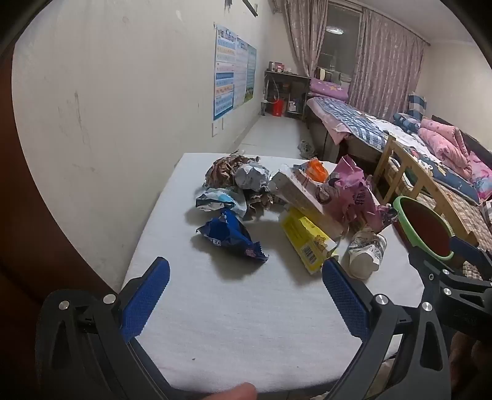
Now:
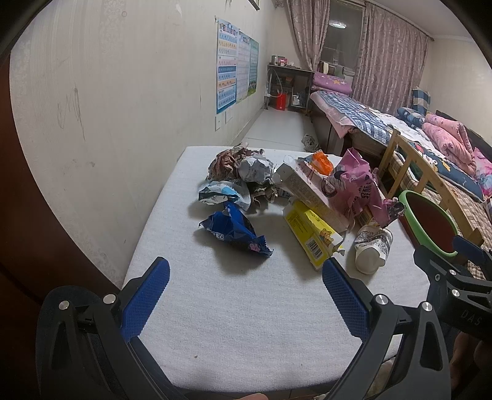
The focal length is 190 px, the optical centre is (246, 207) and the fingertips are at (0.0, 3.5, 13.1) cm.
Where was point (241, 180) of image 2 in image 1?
[237, 187]
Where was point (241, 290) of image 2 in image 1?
[238, 295]
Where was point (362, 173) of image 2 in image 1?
[356, 180]
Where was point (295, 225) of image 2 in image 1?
[290, 231]
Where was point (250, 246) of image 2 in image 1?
[246, 252]
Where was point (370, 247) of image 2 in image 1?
[364, 253]
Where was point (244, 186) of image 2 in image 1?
[240, 193]
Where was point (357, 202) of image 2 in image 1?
[351, 209]
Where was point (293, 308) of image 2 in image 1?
[290, 312]
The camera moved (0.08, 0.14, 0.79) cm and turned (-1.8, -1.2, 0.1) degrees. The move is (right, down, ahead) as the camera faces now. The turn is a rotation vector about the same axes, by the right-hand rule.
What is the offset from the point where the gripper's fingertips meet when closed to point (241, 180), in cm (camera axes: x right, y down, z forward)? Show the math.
In image 1: (237, 187)
Lens distortion: small
Without the rotation = (237, 187) rotated by (1.8, 1.2, -0.1) degrees = (241, 181)
Shift in y = 181 - 180 = 1 px, too small to triangulate
Depth by eye ≈ 34.5 cm
Right of the camera = (x - centre x) · depth / focal length = (241 - 246) · 34.5 / 190 = -0.9 cm
Down from the camera = (y - centre y) · depth / focal length = (180 - 207) · 34.5 / 190 = -4.9 cm
Offset = (right, down, depth) - fingertips = (-0.9, -4.9, 34.5) - (0.0, 3.5, 13.1) = (-0.9, -8.4, 21.4) cm
Is that point where the fingertips would close? no
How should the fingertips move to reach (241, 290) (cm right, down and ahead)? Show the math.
In image 1: (238, 295)
Lens distortion: small
Without the rotation = (238, 295) rotated by (1.8, 1.2, -0.1) degrees = (242, 288)
Shift in y = 288 - 290 = -2 px, too small to triangulate
Depth by eye ≈ 23.0 cm
Right of the camera ≈ -0.7 cm
Down from the camera ≈ 10.8 cm
Offset = (right, down, depth) - fingertips = (-0.7, 10.8, 23.0) - (0.0, 3.5, 13.1) = (-0.7, 7.3, 9.9) cm
Is that point where the fingertips would close? no
